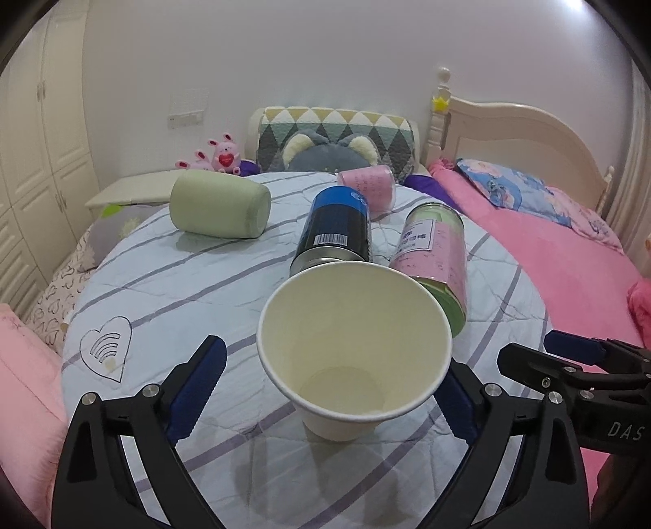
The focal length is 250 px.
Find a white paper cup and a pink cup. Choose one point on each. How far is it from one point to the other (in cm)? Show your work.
White paper cup: at (354, 346), depth ≈ 13.6 cm
Pink cup: at (368, 187), depth ≈ 30.6 cm
Difference across the image ≈ 15.3 cm
Depth difference = 30.6 - 13.6 = 17.0 cm
Distance = √(difference across the image² + depth difference²) = √(15.3² + 17.0²) = 22.9 cm
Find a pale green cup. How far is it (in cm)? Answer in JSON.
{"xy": [220, 210], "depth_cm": 24.3}
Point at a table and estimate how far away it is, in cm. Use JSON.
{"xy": [163, 285], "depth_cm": 20.9}
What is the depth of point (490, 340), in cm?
17.3
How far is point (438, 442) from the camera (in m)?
0.116
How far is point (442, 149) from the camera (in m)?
1.039
